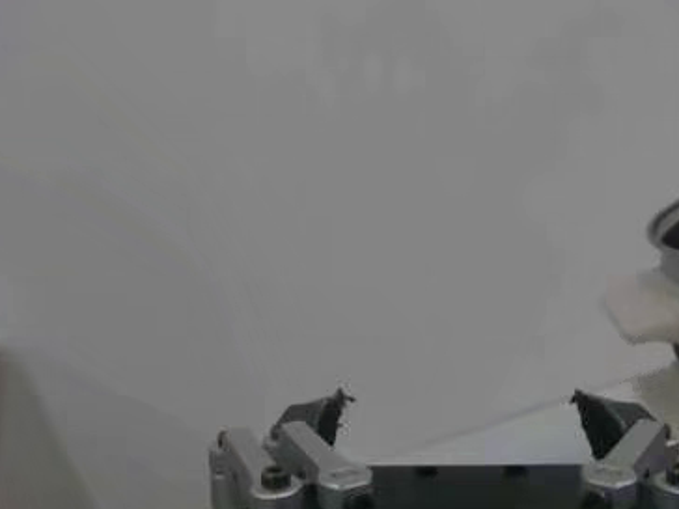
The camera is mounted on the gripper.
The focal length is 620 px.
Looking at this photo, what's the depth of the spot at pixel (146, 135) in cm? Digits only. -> 64.1
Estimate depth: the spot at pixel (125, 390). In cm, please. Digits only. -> 69.1
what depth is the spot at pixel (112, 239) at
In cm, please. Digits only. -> 66.2
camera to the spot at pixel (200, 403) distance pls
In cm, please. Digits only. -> 68.7
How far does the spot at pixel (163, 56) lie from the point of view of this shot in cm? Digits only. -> 62.6
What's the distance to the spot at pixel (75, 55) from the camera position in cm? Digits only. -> 63.4
